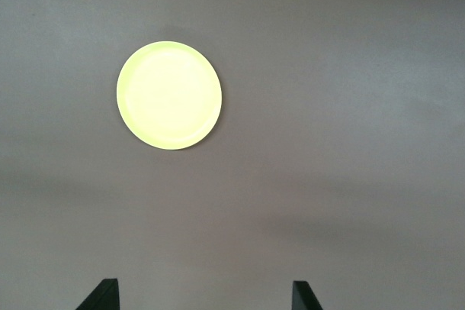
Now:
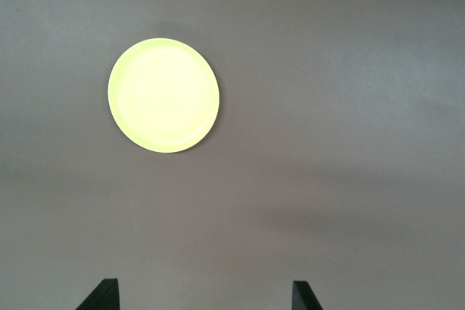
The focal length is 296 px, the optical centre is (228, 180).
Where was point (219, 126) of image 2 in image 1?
[222, 124]
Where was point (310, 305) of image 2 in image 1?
on the gripper
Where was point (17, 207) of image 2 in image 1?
[27, 202]
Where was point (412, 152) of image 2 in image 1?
[406, 150]
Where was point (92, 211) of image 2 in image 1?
[99, 207]
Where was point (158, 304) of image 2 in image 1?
[161, 298]
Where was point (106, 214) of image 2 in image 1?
[112, 209]
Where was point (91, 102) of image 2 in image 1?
[100, 101]
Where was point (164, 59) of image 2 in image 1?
[169, 61]
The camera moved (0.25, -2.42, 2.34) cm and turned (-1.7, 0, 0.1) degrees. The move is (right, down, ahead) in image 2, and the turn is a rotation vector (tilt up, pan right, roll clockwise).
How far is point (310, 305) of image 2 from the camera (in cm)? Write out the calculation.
Same point in image 1: it moves with the camera, so can't triangulate
Estimated depth ≈ 12.2 cm
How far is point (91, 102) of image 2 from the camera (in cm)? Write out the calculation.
Same point in image 1: (100, 101)
Lens distortion: small
Corrected for the turn = (100, 101) rotated by (1.7, 0, -0.1) degrees = (99, 92)
Shift in y = 92 - 102 = -10 px
Pixels from centre = 92 - 180 = -88 px
Depth = (focal length × move down - pixels from centre × move ahead) / shift = (296 × (-2.42) - (-88) × 2.34) / (-10) = (-716.32 - (-205.92)) / (-10) = -510.4 / (-10) = 51.0 cm
